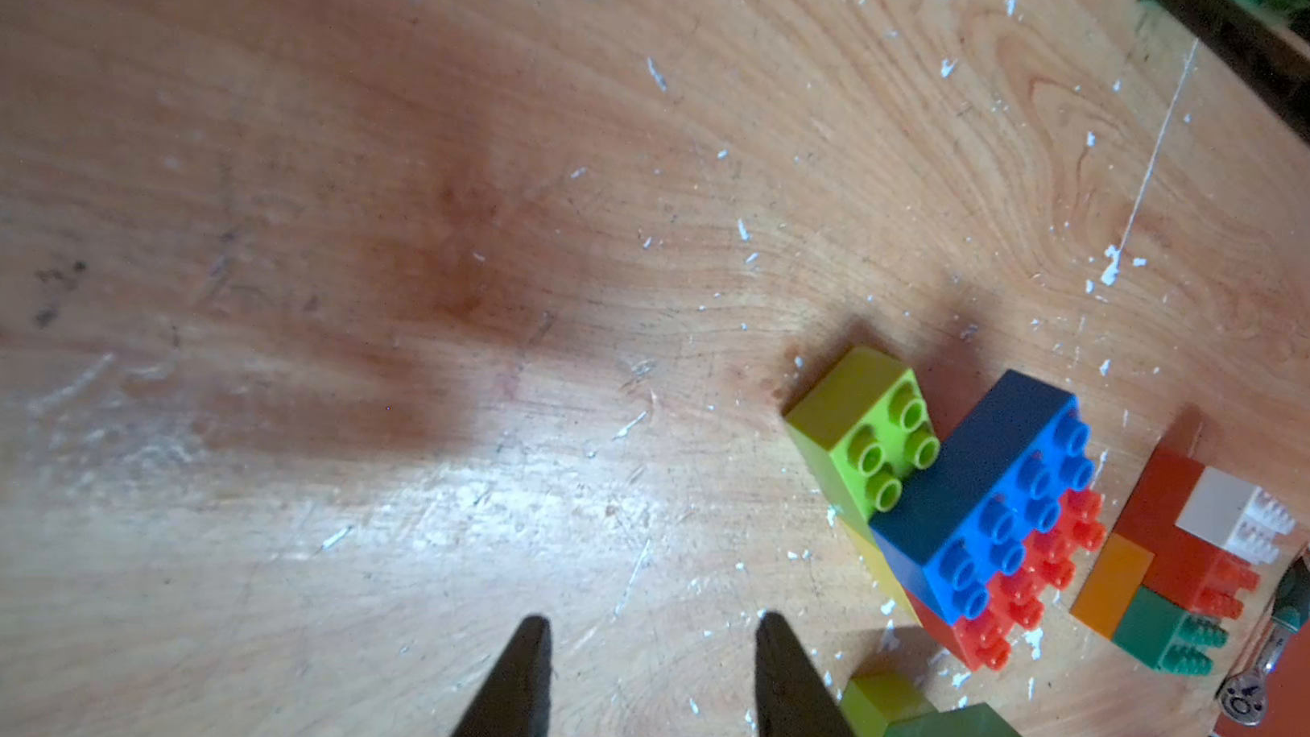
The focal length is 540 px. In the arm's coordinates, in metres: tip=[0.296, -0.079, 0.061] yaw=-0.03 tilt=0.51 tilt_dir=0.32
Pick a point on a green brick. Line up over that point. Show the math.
Green brick: at (861, 430)
Going straight down, the gripper lands at: (567, 506)
Gap right in the picture ≈ 0.073 m
Gap up in the picture ≈ 0.012 m
Picture right, in the arm's axes = (cos(yaw), sin(yaw)) = (cos(-0.03), sin(-0.03)) = (1.000, -0.030)
Picture up, in the arm's axes = (-sin(yaw), cos(yaw)) = (0.030, 1.000)
Move = gap right * picture right + gap up * picture up = 0.073 * (1.000, -0.030) + 0.012 * (0.030, 1.000) = (0.073, 0.010) m
Goal = tip + move = (0.296, -0.079) + (0.073, 0.010) = (0.369, -0.069) m
Length of the move = sqrt(0.073^2 + 0.010^2) = 0.074 m
Already lined up (within 0.02 m)? 0.074 >= 0.02, so no
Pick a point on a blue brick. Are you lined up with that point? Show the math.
Blue brick: at (974, 504)
Going straight down, the gripper lands at: (567, 506)
Gap right in the picture ≈ 0.099 m
Gap up in the picture ≈ -0.006 m
Picture right, in the arm's axes = (cos(yaw), sin(yaw)) = (cos(-0.03), sin(-0.03)) = (1.000, -0.030)
Picture up, in the arm's axes = (-sin(yaw), cos(yaw)) = (0.030, 1.000)
Move = gap right * picture right + gap up * picture up = 0.099 * (1.000, -0.030) + (-0.006) * (0.030, 1.000) = (0.099, -0.009) m
Goal = tip + move = (0.296, -0.079) + (0.099, -0.009) = (0.395, -0.088) m
Length of the move = sqrt(0.099^2 + (-0.009)^2) = 0.099 m
Lined up (within 0.02 m)? 0.099 >= 0.02, so no
